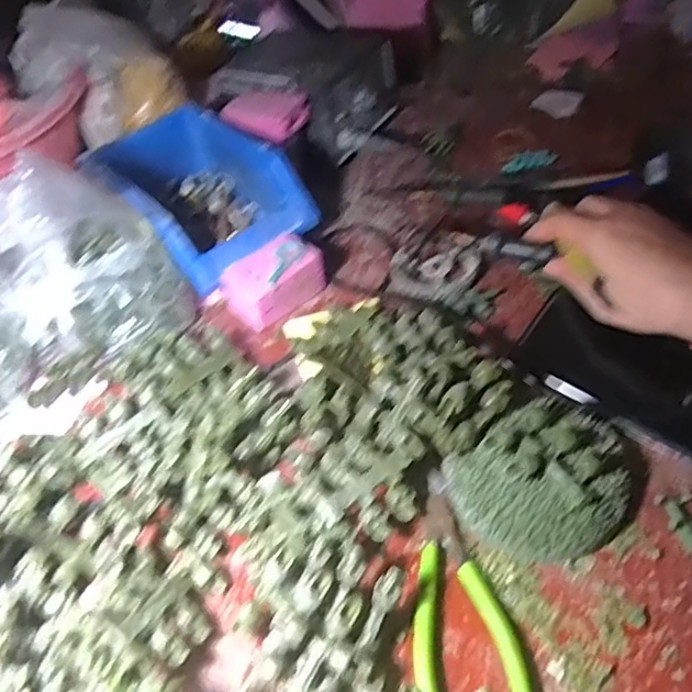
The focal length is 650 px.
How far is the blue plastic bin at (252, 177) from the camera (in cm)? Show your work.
Edges: (116, 139), (214, 291)
Actual size ≈ 15.9 cm
Size in the image = √((214 - 116)² + (291 - 139)²) = 181 px
Distance from the camera = focal length · actual size / size in the image = 650 · 15.9 / 181 = 57.1 cm
